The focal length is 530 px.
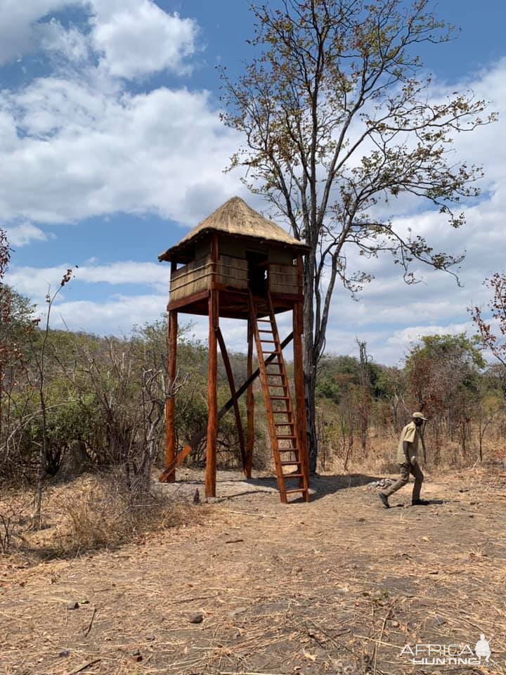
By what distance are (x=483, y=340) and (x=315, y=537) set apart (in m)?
7.95

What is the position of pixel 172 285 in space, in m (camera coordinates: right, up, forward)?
(-1.94, 1.25, 12.81)

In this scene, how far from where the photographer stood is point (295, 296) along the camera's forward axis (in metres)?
11.9

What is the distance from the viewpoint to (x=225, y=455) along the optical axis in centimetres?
1681

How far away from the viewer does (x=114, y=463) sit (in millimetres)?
8812

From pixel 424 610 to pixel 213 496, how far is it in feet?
20.7

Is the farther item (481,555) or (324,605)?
(481,555)

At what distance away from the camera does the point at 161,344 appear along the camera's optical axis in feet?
87.1

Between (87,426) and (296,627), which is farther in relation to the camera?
(87,426)

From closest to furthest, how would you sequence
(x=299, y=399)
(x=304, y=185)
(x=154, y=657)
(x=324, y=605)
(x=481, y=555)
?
(x=154, y=657) → (x=324, y=605) → (x=481, y=555) → (x=299, y=399) → (x=304, y=185)

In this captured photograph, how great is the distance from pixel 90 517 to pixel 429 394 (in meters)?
13.2

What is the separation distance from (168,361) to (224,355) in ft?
4.55

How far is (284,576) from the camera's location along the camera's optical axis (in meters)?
5.77

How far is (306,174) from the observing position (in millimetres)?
15211

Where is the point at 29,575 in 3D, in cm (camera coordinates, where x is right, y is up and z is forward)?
(-261, -277, 617)

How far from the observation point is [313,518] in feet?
29.5

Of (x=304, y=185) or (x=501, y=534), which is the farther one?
(x=304, y=185)

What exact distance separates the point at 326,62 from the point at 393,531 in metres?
12.2

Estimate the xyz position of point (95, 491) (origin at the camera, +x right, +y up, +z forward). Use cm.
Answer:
(-299, -292, 1008)

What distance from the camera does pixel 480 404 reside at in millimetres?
21969

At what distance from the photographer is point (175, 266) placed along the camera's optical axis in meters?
12.9

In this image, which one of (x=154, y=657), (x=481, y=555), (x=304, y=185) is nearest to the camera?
(x=154, y=657)

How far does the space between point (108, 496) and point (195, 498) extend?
2050 mm
